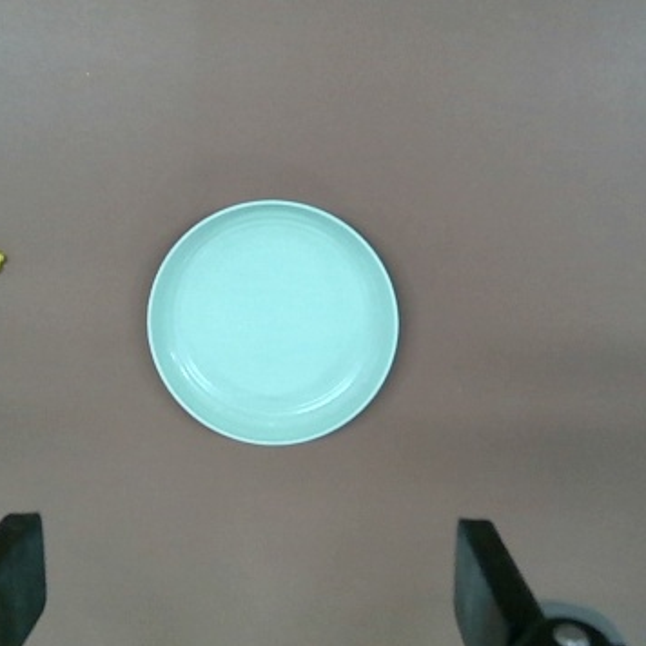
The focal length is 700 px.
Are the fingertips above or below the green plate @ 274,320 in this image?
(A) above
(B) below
B
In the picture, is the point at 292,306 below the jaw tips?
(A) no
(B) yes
A
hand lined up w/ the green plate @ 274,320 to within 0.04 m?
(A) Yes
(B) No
A
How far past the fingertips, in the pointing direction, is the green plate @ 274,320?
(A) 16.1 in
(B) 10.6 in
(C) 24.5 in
A
